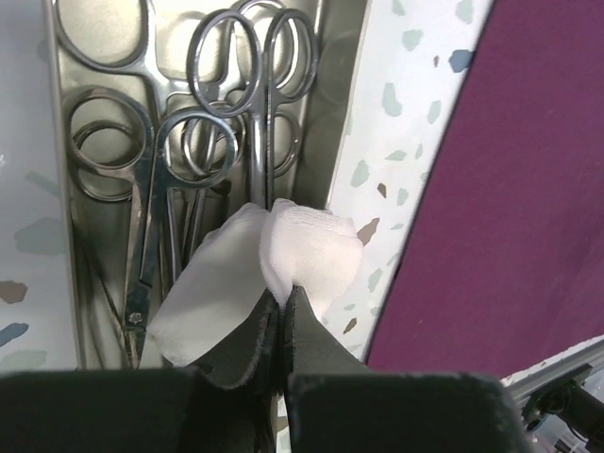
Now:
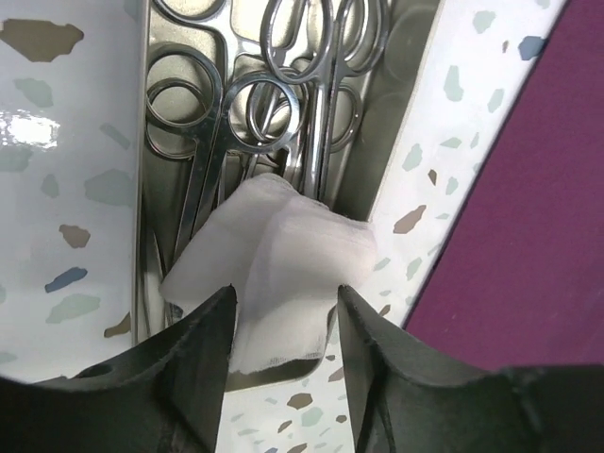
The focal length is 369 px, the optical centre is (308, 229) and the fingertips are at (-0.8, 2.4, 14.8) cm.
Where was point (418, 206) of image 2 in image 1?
[372, 219]
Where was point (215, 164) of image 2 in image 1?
[156, 203]
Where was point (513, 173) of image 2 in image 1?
[460, 178]
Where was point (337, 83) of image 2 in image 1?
[272, 111]
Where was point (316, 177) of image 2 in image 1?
[263, 204]
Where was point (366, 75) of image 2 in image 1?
[302, 99]
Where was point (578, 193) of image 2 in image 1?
[523, 191]
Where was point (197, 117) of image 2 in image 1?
[131, 158]
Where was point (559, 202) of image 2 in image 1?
[507, 201]
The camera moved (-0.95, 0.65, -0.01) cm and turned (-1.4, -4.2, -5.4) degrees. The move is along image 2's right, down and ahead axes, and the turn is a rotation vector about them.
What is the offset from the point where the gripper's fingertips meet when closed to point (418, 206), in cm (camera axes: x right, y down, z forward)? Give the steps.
In image 1: (372, 219)
Lens distortion: small
Corrected for the turn = (372, 219) rotated by (1.4, 4.2, 5.4) degrees = (401, 217)
Parallax in x = 401 − 418 = -17 px
Pixels from centre = 401 − 308 = 93 px
Depth = (focal length × move right − pixels from centre × move ahead) / parallax = (369 × (-0.95) − 93 × (-0.01)) / (-17) = (-350.55 − (-0.93)) / (-17) = -349.62 / (-17) = 20.6 cm
Right of the camera = (x − centre x) × depth / focal length = (418 − 308) × 20.6 / 369 = 6.1 cm
Down from the camera = (y − centre y) × depth / focal length = (206 − 229) × 20.6 / 369 = -1.3 cm
Offset = (right, down, depth) − fingertips = (6.1, -1.3, 20.6) − (-0.8, 2.4, 14.8) = (6.9, -3.7, 5.8) cm
Between the fingers? no
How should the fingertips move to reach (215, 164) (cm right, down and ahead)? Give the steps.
In image 1: (156, 203)
Lens distortion: small
Corrected for the turn = (156, 203) rotated by (1.4, 4.2, 5.4) degrees = (190, 182)
Parallax in x = 190 − 215 = -25 px
Pixels from centre = 190 − 308 = -118 px
Depth = (focal length × move right − pixels from centre × move ahead) / parallax = (369 × (-0.95) − (-118) × (-0.01)) / (-25) = (-350.55 − 1.18) / (-25) = -351.73 / (-25) = 14.1 cm
Right of the camera = (x − centre x) × depth / focal length = (215 − 308) × 14.1 / 369 = -3.6 cm
Down from the camera = (y − centre y) × depth / focal length = (164 − 229) × 14.1 / 369 = -2.5 cm
Offset = (right, down, depth) − fingertips = (-3.6, -2.5, 14.1) − (-0.8, 2.4, 14.8) = (-2.8, -4.9, -0.7) cm
Between the fingers? no
